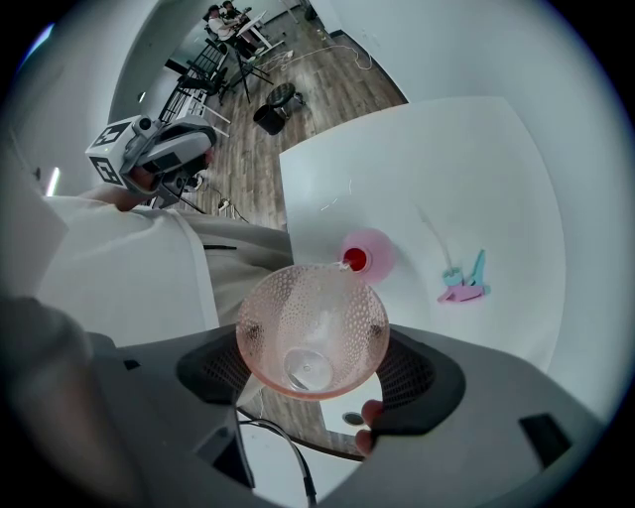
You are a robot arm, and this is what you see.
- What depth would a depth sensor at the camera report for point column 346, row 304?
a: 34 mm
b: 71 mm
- b: 71 mm
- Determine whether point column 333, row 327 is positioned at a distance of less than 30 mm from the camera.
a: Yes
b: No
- b: No
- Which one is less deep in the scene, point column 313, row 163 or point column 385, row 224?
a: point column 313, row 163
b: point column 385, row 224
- b: point column 385, row 224
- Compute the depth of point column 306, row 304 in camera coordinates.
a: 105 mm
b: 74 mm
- b: 74 mm
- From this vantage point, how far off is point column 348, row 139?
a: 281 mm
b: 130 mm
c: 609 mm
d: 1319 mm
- a: 281 mm
